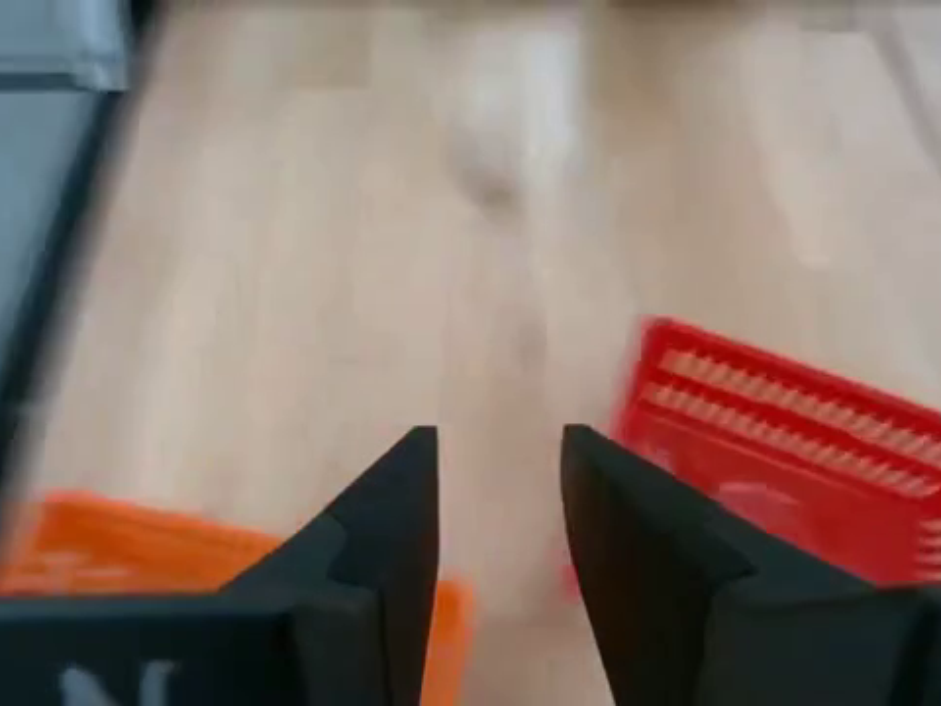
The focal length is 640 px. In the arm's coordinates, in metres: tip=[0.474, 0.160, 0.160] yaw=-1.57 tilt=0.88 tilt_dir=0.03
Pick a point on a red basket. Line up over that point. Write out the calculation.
Red basket: pixel (912, 497)
Going straight down, the gripper lands at: (494, 608)
Gap right in the image ≈ 0.174 m
Gap up in the image ≈ 0.040 m
Image right, in the arm's axes = (cos(yaw), sin(yaw)) = (cos(-1.57), sin(-1.57)) = (0.001, -1.000)
Image up, in the arm's axes = (-sin(yaw), cos(yaw)) = (1.000, 0.001)
Move = gap right × image right + gap up × image up = 0.174 × (0.001, -1.000) + 0.040 × (1.000, 0.001) = (0.040, -0.174) m
Target = tip + move = (0.474, 0.160) + (0.040, -0.174) = (0.514, -0.014) m
Distance to move = √(0.040² + (-0.174)²) = 0.179 m
Lined up before the move (within 0.02 m)? 0.179 ≥ 0.02, so no
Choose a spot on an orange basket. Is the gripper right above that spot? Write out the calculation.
Orange basket: pixel (163, 561)
Going straight down, the gripper lands at: (494, 608)
Gap right in the image ≈ -0.115 m
Gap up in the image ≈ 0.008 m
Image right, in the arm's axes = (cos(yaw), sin(yaw)) = (cos(-1.57), sin(-1.57)) = (0.001, -1.000)
Image up, in the arm's axes = (-sin(yaw), cos(yaw)) = (1.000, 0.001)
Move = gap right × image right + gap up × image up = -0.115 × (0.001, -1.000) + 0.008 × (1.000, 0.001) = (0.008, 0.115) m
Target = tip + move = (0.474, 0.160) + (0.008, 0.115) = (0.482, 0.275) m
Distance to move = √(0.008² + 0.115²) = 0.115 m
Lined up (within 0.02 m)? 0.115 ≥ 0.02, so no
